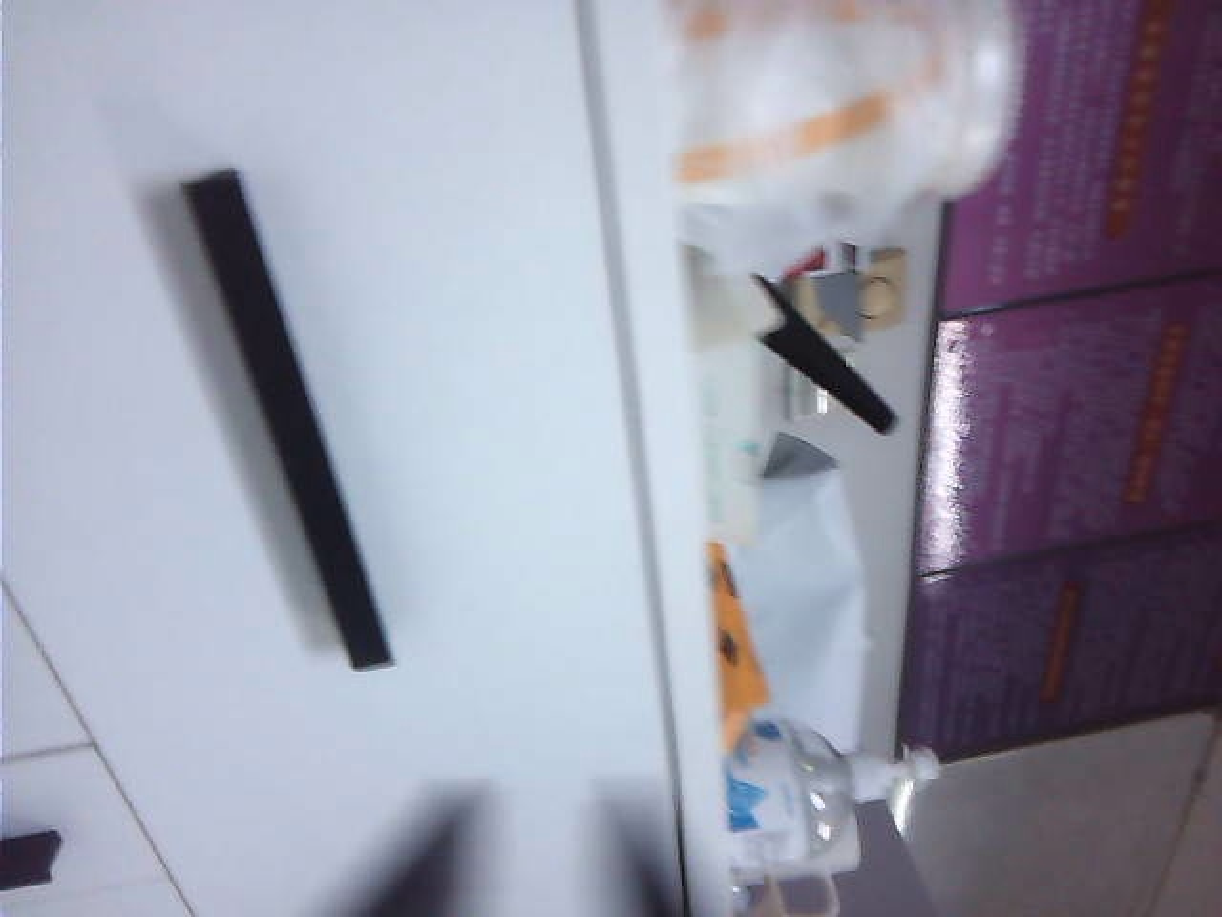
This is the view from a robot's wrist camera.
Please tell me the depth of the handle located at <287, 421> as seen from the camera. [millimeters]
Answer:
about 233 mm
